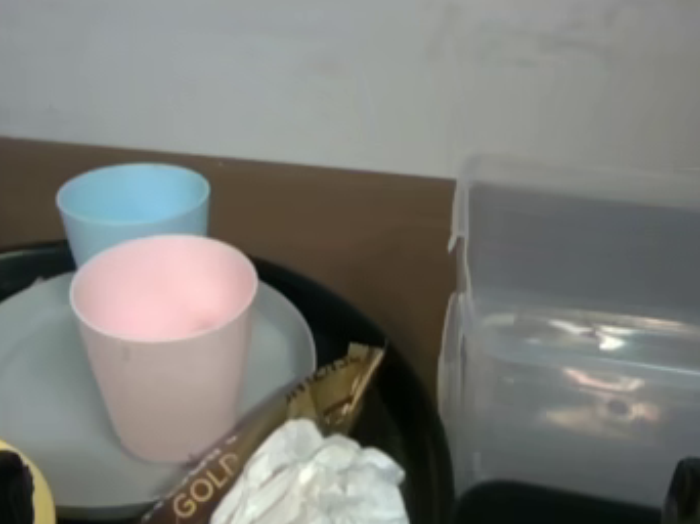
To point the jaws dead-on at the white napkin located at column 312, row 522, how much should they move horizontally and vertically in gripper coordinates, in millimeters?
left by 13 millimetres and down by 126 millimetres

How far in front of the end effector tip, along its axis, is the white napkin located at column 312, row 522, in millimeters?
110 millimetres

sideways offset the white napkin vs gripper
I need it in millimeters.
left by 13 millimetres

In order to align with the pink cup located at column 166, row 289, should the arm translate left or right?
left

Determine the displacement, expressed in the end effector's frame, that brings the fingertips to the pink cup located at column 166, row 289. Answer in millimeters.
left by 84 millimetres, down by 77 millimetres and forward by 202 millimetres

